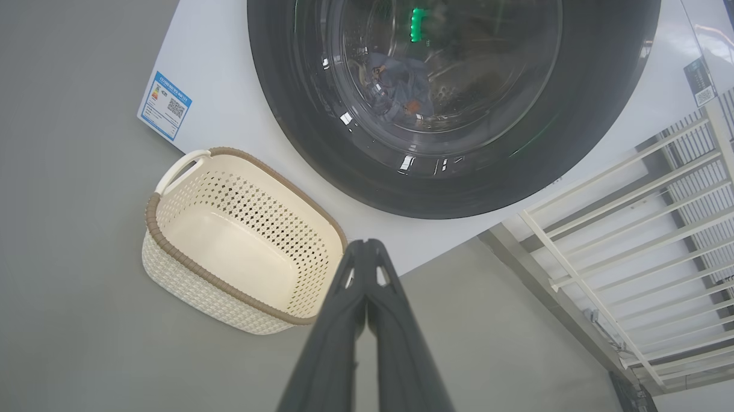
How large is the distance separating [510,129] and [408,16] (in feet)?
0.793

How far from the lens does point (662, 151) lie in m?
1.131

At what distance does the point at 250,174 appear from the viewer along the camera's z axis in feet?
1.680

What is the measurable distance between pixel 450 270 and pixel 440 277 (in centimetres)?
8.9

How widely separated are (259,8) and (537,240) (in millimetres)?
1607

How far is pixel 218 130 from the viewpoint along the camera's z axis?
0.498 m

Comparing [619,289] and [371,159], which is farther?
[619,289]

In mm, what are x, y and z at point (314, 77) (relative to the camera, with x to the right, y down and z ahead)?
(-73, -178, 402)

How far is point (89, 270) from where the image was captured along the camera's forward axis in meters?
0.383

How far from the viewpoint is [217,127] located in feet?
1.621

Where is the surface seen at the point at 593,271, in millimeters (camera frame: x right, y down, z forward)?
(1153, 336, 1471)

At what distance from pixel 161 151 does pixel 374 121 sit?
0.400 m

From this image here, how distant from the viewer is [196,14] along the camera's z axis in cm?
39.0

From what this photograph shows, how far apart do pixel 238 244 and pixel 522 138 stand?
50.2 centimetres

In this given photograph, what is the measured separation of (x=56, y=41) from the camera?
0.494m

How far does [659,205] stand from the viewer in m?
1.215

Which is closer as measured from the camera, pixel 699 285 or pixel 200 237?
pixel 200 237

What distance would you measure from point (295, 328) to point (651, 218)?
1519 mm

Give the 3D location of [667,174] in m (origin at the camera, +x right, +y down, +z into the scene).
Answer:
(1.249, -0.131, 1.152)

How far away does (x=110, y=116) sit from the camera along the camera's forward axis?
0.503m

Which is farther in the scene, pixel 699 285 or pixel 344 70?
pixel 699 285

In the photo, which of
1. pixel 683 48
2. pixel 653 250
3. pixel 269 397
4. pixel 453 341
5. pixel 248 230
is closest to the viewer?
pixel 683 48

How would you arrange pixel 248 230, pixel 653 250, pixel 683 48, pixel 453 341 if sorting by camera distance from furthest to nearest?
pixel 653 250
pixel 453 341
pixel 248 230
pixel 683 48
